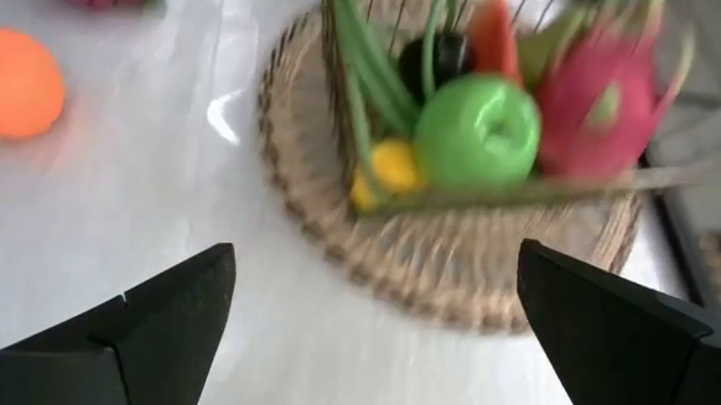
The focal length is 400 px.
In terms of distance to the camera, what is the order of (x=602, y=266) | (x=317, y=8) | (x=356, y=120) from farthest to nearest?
(x=317, y=8) → (x=602, y=266) → (x=356, y=120)

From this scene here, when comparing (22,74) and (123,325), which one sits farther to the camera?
(22,74)

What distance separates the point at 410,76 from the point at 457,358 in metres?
0.21

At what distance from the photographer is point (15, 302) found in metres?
0.24

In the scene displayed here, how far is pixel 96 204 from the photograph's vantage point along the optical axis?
0.912 ft

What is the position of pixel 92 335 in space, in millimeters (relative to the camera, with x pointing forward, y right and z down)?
(59, -41, 20)

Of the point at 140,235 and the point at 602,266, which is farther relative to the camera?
the point at 602,266

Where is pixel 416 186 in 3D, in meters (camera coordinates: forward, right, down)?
(0.282, 0.039, -0.011)

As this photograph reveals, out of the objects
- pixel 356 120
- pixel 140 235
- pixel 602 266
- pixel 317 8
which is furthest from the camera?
pixel 317 8

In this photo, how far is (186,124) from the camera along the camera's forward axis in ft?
1.05

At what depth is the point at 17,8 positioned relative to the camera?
327 millimetres

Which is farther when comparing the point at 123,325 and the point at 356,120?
the point at 356,120

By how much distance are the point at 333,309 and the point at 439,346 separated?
81 mm

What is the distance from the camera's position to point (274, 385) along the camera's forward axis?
25.8 centimetres

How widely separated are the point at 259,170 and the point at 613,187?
239 mm

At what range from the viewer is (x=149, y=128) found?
310mm

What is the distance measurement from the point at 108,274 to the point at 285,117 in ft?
0.58

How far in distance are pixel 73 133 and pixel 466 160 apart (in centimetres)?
28.7

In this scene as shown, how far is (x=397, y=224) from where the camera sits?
320mm

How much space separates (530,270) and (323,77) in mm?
302

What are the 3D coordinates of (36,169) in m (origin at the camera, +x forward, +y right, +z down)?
(0.278, -0.232, -0.024)

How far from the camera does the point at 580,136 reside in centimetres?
28.0

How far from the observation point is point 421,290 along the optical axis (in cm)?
30.4
